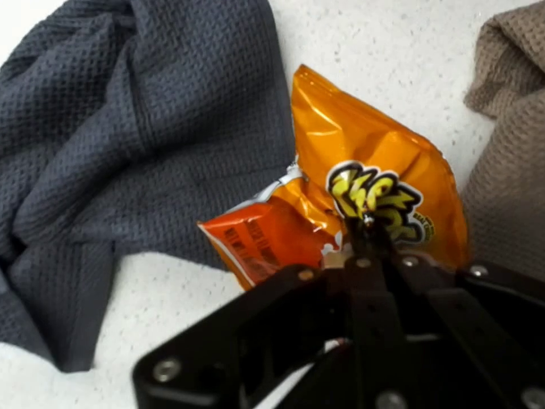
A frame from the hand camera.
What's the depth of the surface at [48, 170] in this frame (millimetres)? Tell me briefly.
From where the picture was taken, the surface at [48, 170] is about 221 millimetres away.

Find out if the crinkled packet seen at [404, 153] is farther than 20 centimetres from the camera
No

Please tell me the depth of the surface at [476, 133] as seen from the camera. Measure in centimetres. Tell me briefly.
From the lens, the surface at [476, 133] is about 25.7 centimetres away.

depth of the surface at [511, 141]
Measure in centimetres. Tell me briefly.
The camera sees the surface at [511, 141] at a depth of 19.6 centimetres.

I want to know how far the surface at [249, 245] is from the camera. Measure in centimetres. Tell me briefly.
The surface at [249, 245] appears at a camera distance of 16.9 centimetres.

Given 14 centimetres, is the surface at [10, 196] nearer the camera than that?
No

